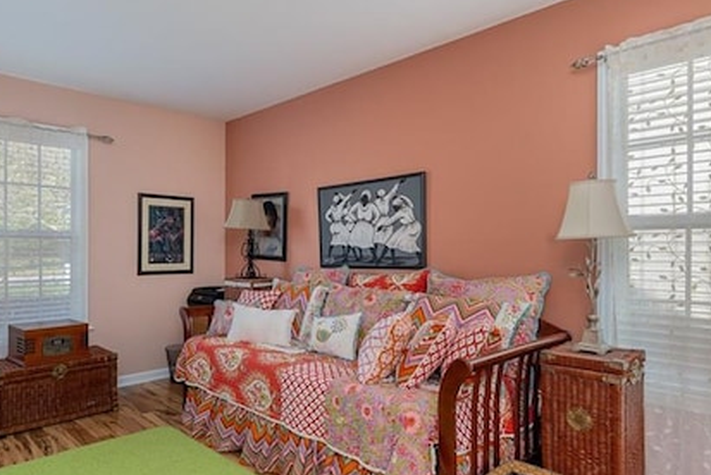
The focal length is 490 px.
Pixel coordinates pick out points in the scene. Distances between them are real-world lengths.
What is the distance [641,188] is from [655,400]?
0.97 m

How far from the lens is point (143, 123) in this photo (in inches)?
159

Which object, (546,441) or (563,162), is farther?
(563,162)

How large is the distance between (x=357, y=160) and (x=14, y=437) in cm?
291

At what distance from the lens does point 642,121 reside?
2523 mm

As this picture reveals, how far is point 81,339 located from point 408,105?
2762 mm

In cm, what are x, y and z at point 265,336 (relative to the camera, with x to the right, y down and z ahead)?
(-58, 63, 306)

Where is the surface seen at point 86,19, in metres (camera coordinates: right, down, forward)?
(-1.49, -1.21, 2.52)

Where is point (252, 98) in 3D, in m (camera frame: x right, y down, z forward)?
(-0.90, -1.18, 4.09)

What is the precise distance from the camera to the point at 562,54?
108 inches

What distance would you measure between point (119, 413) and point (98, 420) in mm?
165

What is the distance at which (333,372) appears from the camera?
245cm

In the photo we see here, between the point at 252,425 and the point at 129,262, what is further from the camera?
the point at 129,262

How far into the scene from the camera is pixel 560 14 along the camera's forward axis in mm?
2752

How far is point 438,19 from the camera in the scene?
9.33 ft

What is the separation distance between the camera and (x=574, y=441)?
224 centimetres

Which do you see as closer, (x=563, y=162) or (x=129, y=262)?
(x=563, y=162)

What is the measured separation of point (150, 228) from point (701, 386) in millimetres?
3747

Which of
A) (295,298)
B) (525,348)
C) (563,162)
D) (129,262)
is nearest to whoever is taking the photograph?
(525,348)

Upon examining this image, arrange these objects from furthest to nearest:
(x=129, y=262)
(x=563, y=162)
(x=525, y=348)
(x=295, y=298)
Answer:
(x=129, y=262) → (x=295, y=298) → (x=563, y=162) → (x=525, y=348)

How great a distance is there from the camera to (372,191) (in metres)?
3.53

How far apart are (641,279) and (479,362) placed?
1.05 meters

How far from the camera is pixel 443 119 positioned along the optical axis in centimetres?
319
